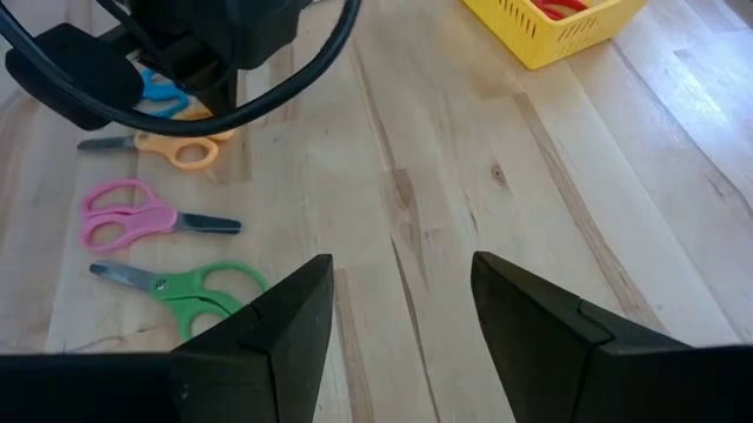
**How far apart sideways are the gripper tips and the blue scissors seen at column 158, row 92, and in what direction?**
Left by 7.6 inches.

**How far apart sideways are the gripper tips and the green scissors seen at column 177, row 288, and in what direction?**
Left by 5.3 inches.

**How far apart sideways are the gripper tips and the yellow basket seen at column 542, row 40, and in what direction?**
Right by 4.4 inches.

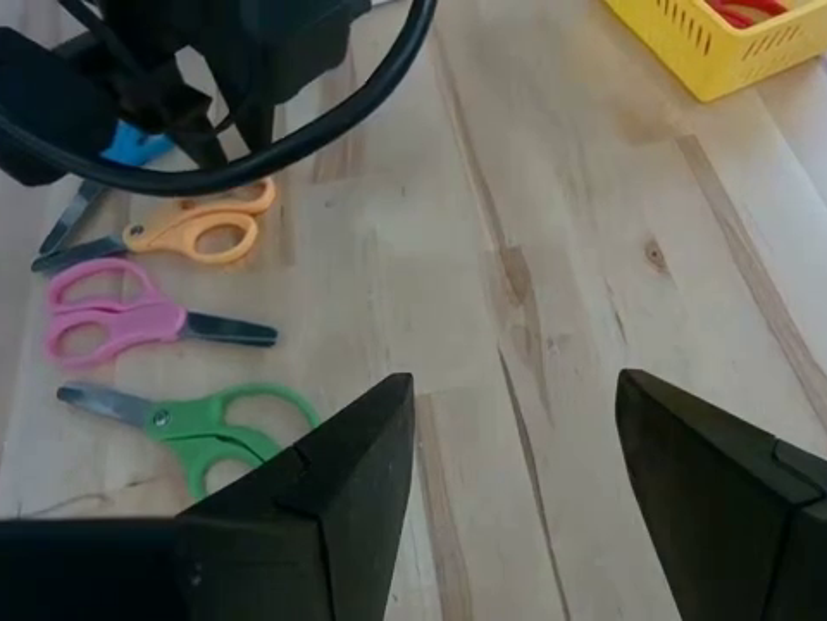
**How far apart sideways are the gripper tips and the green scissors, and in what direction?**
Left by 5.4 inches.

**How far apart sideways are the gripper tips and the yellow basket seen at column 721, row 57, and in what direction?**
Right by 4.4 inches.

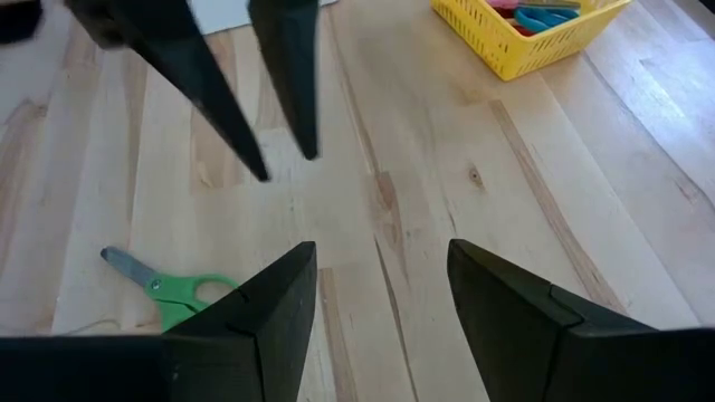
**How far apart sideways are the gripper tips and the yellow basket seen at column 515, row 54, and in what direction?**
Right by 4.5 inches.

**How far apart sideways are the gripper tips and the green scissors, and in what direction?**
Left by 5.2 inches.

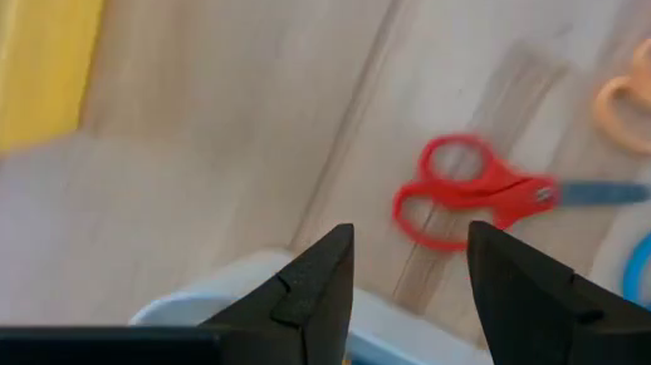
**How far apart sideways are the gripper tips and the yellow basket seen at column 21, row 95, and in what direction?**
Left by 5.8 inches.

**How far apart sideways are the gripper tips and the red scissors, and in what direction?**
Right by 2.3 inches.

